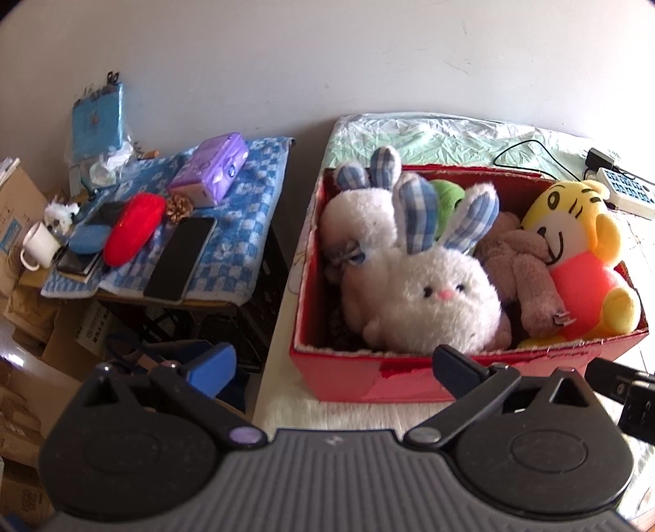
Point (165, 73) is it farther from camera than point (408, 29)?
Yes
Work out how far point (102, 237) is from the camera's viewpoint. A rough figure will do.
44 cm
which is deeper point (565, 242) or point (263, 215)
Point (263, 215)
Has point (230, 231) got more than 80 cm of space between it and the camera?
No
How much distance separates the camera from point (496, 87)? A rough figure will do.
53 cm
